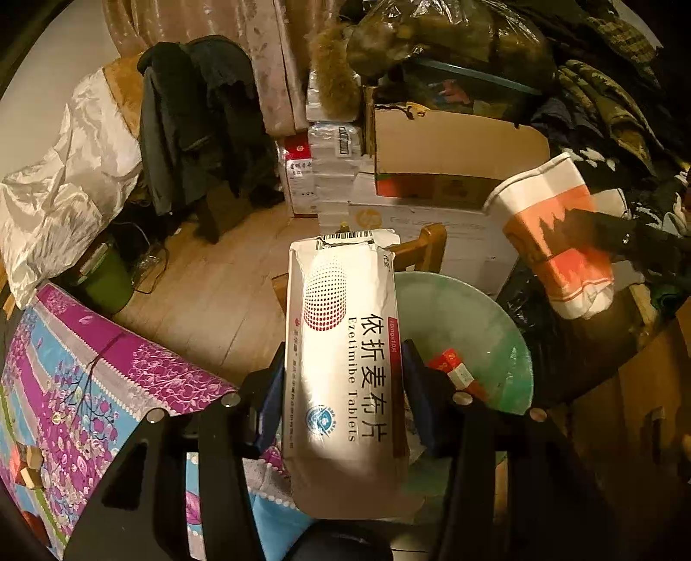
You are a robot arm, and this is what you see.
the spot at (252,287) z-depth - 105.2 cm
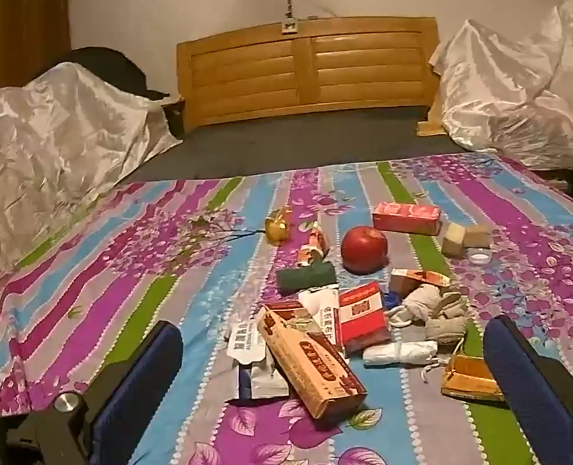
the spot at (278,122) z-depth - 182.3 cm
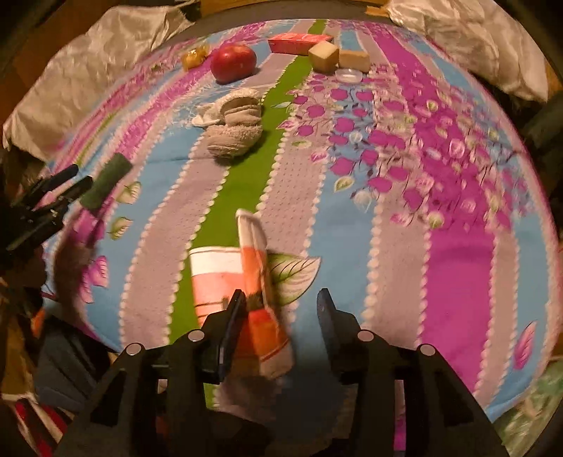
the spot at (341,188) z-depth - 16.7 cm
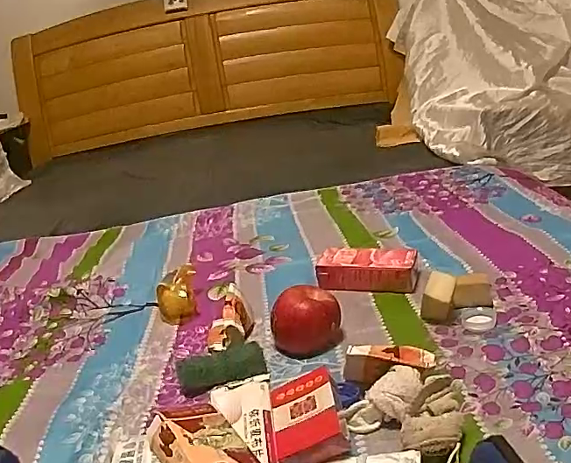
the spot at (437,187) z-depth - 108.3 cm
